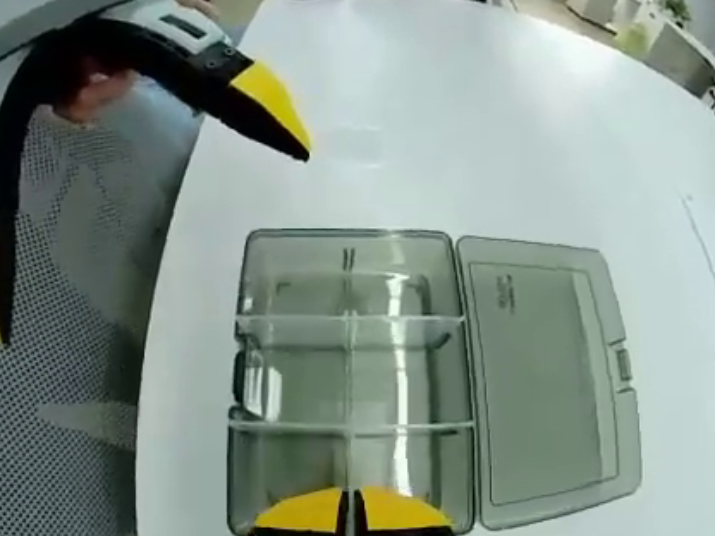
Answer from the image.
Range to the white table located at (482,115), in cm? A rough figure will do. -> 34 cm
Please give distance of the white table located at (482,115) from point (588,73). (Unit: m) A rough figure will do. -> 0.35 m
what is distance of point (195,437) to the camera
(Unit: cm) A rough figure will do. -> 18 cm
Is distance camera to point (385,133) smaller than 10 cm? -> no
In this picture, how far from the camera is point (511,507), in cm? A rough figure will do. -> 14 cm
